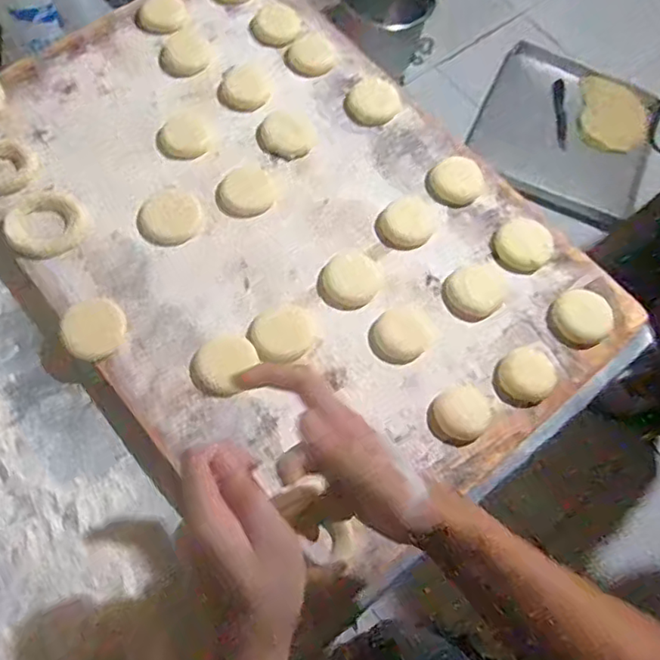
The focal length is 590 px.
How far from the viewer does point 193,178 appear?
1.872ft

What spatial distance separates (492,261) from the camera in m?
0.584

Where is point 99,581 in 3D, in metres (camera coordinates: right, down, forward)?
(-0.184, 0.201, 0.448)

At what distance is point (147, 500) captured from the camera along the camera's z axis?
476 millimetres

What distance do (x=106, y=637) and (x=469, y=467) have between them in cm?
32.1

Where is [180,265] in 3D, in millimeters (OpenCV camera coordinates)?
(-140, -60, 537)

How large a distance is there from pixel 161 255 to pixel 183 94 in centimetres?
19.4

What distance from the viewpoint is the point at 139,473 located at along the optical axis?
48.6 cm

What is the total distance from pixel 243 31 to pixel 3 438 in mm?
493

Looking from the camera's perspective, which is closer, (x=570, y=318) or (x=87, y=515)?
(x=87, y=515)

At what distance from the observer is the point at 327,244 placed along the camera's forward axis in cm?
56.4

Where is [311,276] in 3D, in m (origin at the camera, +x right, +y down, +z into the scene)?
(-0.018, -0.049, 0.545)

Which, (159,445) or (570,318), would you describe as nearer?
(159,445)

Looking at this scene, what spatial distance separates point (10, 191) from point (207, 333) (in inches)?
9.50

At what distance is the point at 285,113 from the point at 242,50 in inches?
3.76

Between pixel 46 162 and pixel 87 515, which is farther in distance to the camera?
pixel 46 162

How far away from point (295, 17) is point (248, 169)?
0.213 metres

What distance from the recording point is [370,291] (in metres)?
0.538

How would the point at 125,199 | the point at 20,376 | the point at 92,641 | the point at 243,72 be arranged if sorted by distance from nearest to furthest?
the point at 92,641 → the point at 20,376 → the point at 125,199 → the point at 243,72

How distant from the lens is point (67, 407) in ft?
1.639

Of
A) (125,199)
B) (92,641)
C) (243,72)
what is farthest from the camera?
(243,72)

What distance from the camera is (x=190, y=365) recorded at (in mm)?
504

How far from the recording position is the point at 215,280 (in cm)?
53.4
